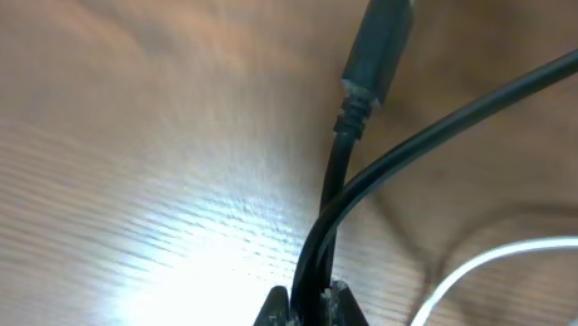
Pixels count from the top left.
Camera distance of the spot at 557,154?
6.3 inches
Now find how far the spot at 69,118 is from the spot at 52,212.
1.7 inches
i need the depth for the spot at 147,262
7.0 inches
What distance separates the spot at 557,154 from the spot at 309,198?
4.0 inches
Estimate how far the spot at 147,262 lies from the spot at 79,73 in the physical scene.
3.4 inches
